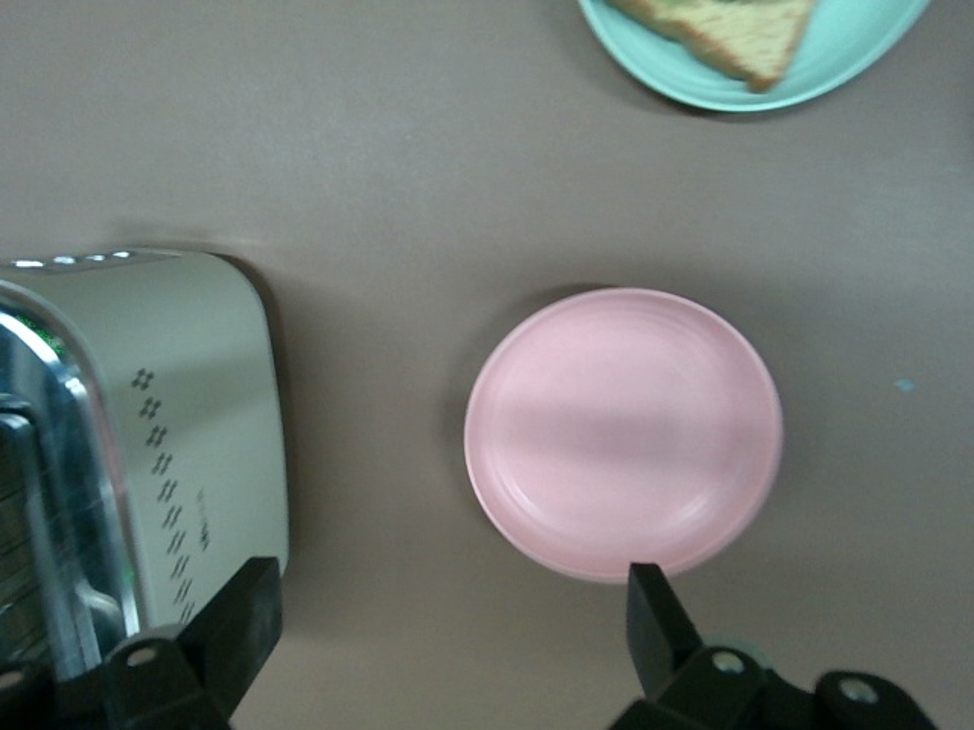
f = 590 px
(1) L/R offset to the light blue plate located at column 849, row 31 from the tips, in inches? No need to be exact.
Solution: 8 in to the right
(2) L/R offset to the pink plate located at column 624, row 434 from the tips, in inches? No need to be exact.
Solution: 4 in to the right
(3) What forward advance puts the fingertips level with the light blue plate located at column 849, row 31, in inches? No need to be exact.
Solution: 7 in
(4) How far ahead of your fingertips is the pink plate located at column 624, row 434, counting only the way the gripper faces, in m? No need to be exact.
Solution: 0.23 m
